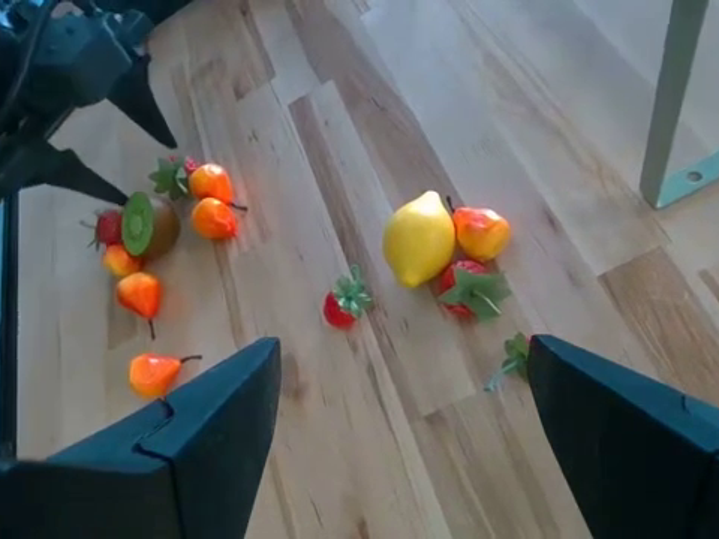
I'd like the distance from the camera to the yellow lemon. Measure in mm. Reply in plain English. It's about 283 mm away.
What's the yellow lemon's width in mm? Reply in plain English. Probably around 45 mm.
